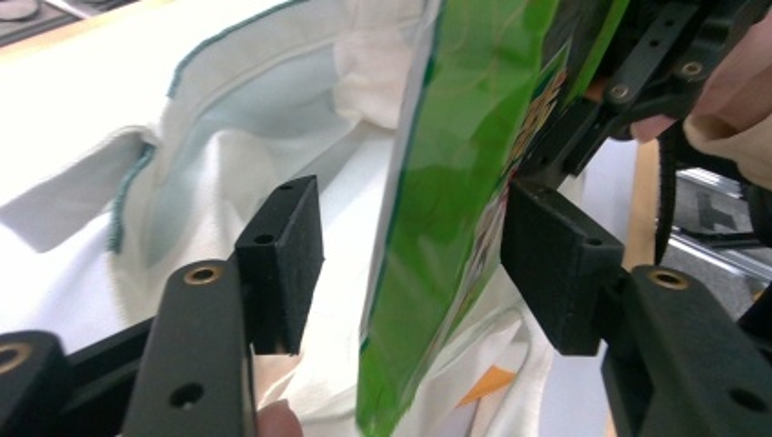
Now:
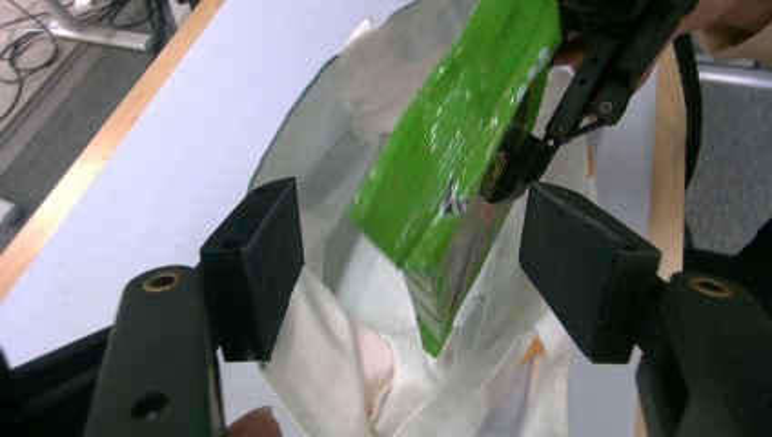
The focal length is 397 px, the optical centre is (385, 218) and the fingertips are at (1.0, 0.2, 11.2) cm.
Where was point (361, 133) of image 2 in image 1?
[340, 106]
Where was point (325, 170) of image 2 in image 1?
[288, 117]
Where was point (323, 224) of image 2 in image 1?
[269, 164]
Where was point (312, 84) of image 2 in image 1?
out of view
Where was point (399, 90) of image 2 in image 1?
[394, 76]
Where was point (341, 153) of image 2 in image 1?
[312, 113]
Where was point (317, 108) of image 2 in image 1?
[307, 33]
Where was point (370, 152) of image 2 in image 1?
[344, 130]
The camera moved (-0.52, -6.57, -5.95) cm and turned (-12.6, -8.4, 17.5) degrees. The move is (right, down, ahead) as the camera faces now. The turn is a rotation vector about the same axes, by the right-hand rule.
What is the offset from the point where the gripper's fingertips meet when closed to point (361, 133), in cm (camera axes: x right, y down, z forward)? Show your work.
Same point in image 1: (340, 106)
Lens distortion: small
Without the rotation = (340, 106) rotated by (12.6, 8.4, -17.5) degrees = (348, 19)
Parallax in y = 19 - 133 = -114 px
Pixels from centre = 19 - 218 = -199 px
Depth = (focal length * move down - pixels from centre * move ahead) / parallax = (397 * (-6.57) - (-199) * (-5.95)) / (-114) = (-2608.29 - 1184.05) / (-114) = -3792.34 / (-114) = 33.3 cm
Right of the camera = (x - centre x) * depth / focal length = (361 - 385) * 33.3 / 397 = -2.0 cm
Down from the camera = (y - centre y) * depth / focal length = (133 - 218) * 33.3 / 397 = -7.1 cm
From the fingertips = (right, down, depth) - fingertips = (-2.0, -7.1, 33.3) - (1.0, 0.2, 11.2) = (-3.0, -7.3, 22.1) cm
Between the fingers? no
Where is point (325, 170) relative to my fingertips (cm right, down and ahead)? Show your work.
Same point in image 1: (288, 117)
Lens distortion: small
Without the rotation = (288, 117) rotated by (12.6, 8.4, -17.5) degrees = (302, 51)
Parallax in y = 51 - 170 = -119 px
Pixels from centre = 51 - 218 = -167 px
Depth = (focal length * move down - pixels from centre * move ahead) / parallax = (397 * (-6.57) - (-167) * (-5.95)) / (-119) = (-2608.29 - 993.65) / (-119) = -3601.94 / (-119) = 30.3 cm
Right of the camera = (x - centre x) * depth / focal length = (325 - 385) * 30.3 / 397 = -4.6 cm
Down from the camera = (y - centre y) * depth / focal length = (170 - 218) * 30.3 / 397 = -3.7 cm
From the fingertips = (right, down, depth) - fingertips = (-4.6, -3.7, 30.3) - (1.0, 0.2, 11.2) = (-5.6, -3.9, 19.1) cm
Between the fingers? no
